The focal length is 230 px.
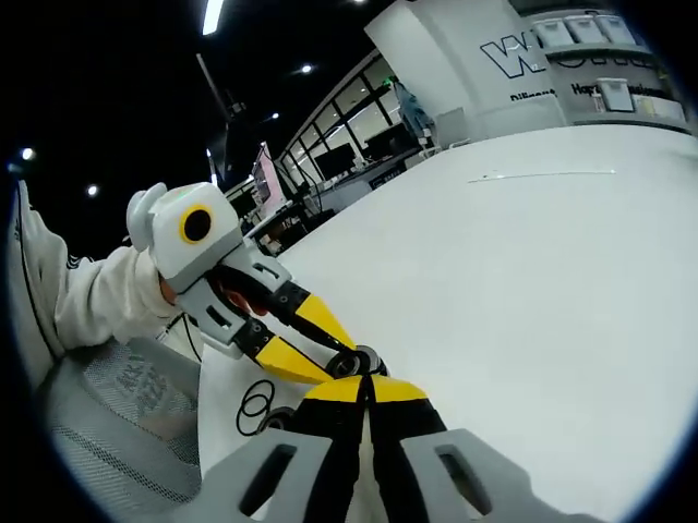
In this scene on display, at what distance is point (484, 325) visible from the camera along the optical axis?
13.1 centimetres

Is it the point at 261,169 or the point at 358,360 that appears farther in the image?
the point at 261,169

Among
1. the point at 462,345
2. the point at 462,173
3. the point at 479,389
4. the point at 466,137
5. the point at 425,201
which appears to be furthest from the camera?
the point at 466,137

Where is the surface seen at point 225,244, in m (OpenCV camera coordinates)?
(-0.106, -0.018, 0.159)

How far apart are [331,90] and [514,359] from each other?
4.416 m

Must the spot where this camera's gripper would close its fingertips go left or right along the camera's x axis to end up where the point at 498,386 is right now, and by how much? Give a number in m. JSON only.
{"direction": "right", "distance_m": 0.068}

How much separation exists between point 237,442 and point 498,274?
0.257m

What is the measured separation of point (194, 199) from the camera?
0.406 feet

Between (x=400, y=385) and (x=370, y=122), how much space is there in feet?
13.873

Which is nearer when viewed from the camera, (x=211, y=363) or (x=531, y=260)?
(x=531, y=260)

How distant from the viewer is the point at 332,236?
51.4cm

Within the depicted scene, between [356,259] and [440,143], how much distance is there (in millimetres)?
2294

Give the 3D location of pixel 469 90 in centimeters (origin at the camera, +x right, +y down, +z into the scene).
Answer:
(105.7, -171.2, 155.9)

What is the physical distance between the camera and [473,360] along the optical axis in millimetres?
116

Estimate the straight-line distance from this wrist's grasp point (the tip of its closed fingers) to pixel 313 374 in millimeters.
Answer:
32

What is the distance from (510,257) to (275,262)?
196 millimetres

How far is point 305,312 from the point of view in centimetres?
15.2

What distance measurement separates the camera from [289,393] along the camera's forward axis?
0.162 meters

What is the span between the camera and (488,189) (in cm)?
31.9

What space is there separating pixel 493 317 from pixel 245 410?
21.8cm

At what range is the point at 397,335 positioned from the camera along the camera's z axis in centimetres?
16.7

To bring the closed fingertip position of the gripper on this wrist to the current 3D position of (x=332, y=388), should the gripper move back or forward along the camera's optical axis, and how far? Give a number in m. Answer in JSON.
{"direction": "back", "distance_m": 0.039}

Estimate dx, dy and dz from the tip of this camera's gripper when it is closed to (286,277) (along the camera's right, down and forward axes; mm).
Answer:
(-59, -54, 41)

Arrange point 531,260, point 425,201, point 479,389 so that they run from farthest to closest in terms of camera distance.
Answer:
point 425,201, point 531,260, point 479,389

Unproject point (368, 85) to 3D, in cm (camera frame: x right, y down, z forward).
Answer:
(12.7, -295.8, 289.4)

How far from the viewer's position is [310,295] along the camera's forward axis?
0.522 feet
